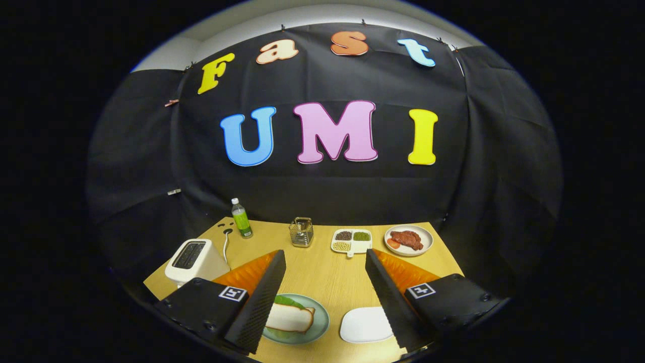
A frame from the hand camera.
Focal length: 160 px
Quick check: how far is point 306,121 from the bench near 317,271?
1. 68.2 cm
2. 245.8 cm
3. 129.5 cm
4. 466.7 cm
1
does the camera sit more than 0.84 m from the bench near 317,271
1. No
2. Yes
1
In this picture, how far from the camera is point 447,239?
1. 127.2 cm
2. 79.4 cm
2
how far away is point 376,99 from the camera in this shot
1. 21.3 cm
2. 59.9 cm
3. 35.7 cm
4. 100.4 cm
2
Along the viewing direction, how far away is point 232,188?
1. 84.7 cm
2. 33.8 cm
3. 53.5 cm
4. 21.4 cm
1
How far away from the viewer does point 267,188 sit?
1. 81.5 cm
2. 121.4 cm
1
